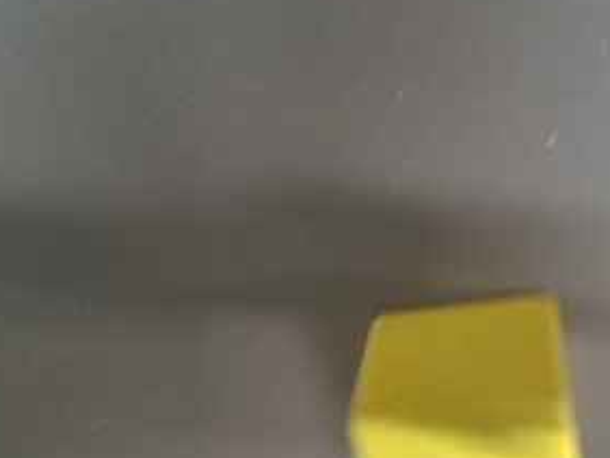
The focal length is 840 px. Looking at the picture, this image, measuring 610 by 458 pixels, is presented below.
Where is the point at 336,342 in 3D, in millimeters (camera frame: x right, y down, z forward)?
(9, 33, 243)

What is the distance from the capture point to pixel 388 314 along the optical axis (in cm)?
23.5

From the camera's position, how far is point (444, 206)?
220mm

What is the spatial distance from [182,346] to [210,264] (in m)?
0.03

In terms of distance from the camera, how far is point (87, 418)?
0.27 metres

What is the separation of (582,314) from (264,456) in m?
0.11

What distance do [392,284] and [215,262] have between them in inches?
1.98

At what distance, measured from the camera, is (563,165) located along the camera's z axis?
20.8cm

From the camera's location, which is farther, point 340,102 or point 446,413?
point 340,102

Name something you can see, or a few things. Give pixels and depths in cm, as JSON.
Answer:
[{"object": "block", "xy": [468, 435], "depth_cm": 18.9}]

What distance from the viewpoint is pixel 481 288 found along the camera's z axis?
22.7 cm

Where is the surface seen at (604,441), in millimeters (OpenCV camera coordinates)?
(88, 63, 238)

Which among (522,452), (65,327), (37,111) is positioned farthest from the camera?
(65,327)

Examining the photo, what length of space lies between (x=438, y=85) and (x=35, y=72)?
0.11m

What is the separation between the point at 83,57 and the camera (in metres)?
0.22

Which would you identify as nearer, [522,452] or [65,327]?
[522,452]

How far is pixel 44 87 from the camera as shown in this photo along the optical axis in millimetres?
229

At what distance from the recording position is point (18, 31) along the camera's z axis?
0.734 ft
